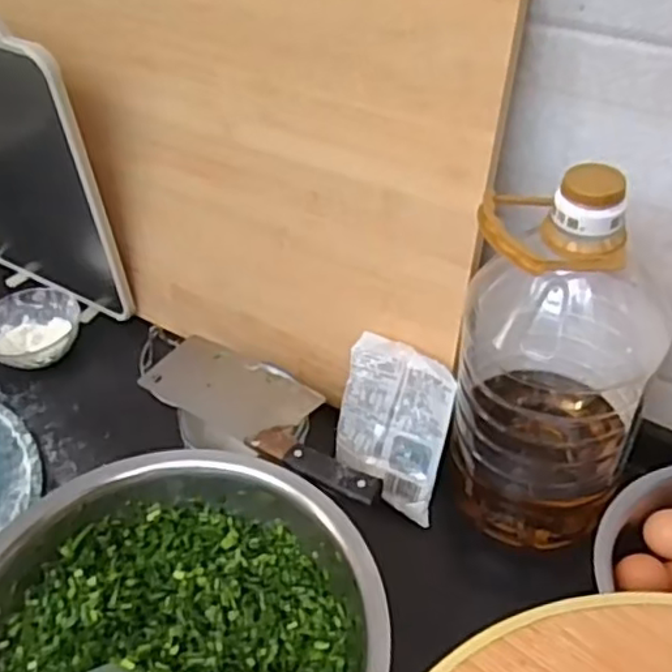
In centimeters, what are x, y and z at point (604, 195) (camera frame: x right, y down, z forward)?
(17.8, -9.3, 50.1)

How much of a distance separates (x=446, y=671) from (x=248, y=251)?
1.519 ft

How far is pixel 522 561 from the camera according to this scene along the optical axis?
724 millimetres

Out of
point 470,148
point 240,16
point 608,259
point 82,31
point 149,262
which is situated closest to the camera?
point 608,259

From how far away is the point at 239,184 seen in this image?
0.766 m

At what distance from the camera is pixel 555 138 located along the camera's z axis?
2.064 feet

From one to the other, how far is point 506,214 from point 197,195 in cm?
35.1

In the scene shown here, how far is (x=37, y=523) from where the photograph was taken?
63.9 cm

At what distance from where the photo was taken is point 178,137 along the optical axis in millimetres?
777

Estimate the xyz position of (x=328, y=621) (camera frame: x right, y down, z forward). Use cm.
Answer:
(-0.7, 24.1, 62.7)

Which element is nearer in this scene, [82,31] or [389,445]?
[389,445]

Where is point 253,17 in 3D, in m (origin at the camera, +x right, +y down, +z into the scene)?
(-0.074, -0.284, 0.678)

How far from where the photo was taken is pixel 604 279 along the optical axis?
631mm

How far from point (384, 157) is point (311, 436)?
29.1cm

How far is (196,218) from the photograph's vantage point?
0.819 m

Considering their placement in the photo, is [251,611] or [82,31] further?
[82,31]

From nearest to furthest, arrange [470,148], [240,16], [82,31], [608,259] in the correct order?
1. [608,259]
2. [470,148]
3. [240,16]
4. [82,31]

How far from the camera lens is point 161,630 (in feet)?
2.012

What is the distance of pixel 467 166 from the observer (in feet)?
2.032

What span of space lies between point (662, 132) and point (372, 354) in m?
0.315

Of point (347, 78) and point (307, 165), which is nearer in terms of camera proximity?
point (347, 78)

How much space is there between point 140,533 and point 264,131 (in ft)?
1.296

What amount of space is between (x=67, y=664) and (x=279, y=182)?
1.525ft
